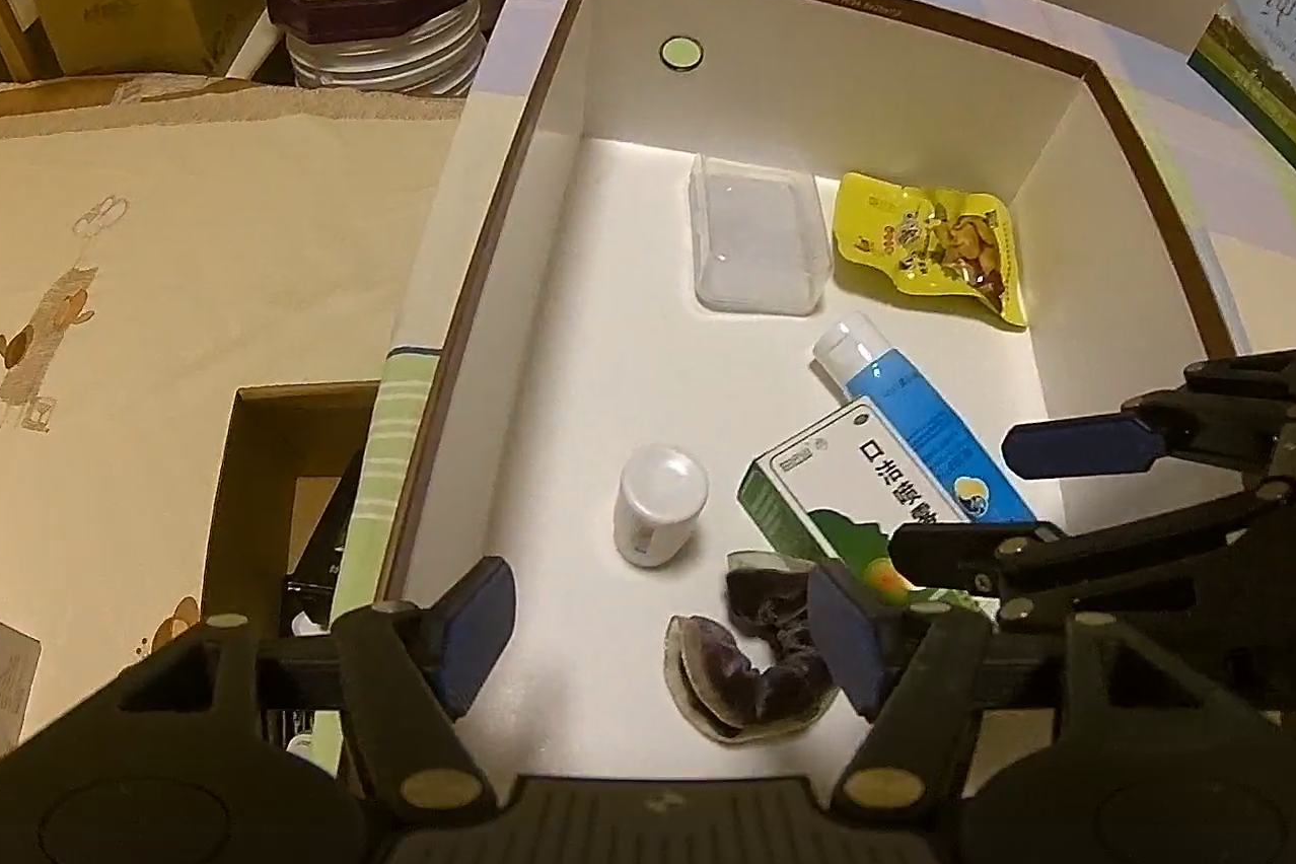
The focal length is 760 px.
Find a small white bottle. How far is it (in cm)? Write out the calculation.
Location: (658, 507)
Endpoints: (617, 496), (698, 521)
Size in the image = √((698 - 617)² + (521 - 496)²) = 85 px
Physical size ≈ 2.6 cm
Depth = focal length × physical size / size in the image = 760 × 2.6 / 85 = 23.2 cm
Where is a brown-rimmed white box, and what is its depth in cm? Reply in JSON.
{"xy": [884, 81], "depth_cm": 32.5}
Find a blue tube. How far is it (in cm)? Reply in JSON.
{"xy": [905, 385], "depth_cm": 28.9}
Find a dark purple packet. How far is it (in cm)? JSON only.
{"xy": [773, 699], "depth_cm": 21.0}
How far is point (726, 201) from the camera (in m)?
0.361
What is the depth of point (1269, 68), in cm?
49.4
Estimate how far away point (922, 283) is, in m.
0.339
